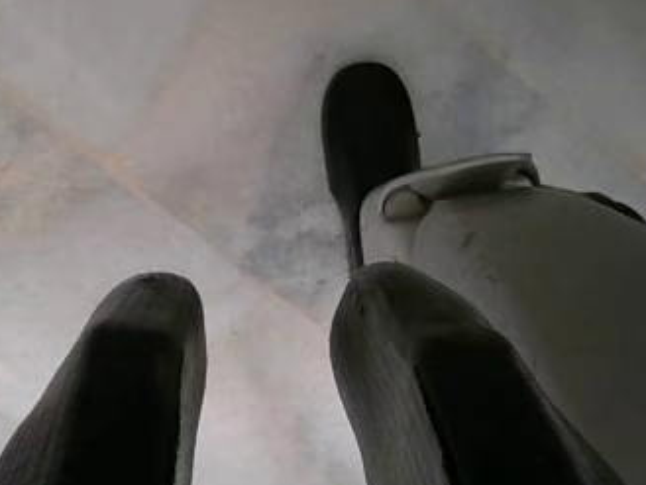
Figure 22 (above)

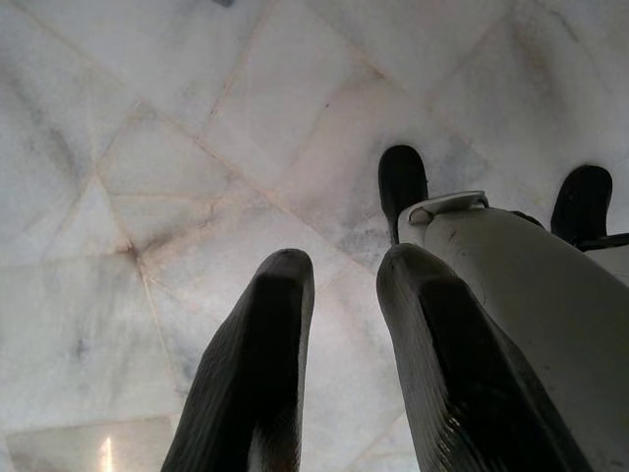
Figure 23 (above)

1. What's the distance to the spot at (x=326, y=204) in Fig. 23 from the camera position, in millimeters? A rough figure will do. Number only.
648
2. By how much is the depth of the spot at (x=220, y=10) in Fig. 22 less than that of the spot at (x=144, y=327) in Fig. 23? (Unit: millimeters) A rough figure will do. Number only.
105
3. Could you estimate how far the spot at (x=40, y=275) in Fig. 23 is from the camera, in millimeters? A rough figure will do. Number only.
715
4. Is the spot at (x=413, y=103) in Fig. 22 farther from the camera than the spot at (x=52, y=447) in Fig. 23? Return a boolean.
False
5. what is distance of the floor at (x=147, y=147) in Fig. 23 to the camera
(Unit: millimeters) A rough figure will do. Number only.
651
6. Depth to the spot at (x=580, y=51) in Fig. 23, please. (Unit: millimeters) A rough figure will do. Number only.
582
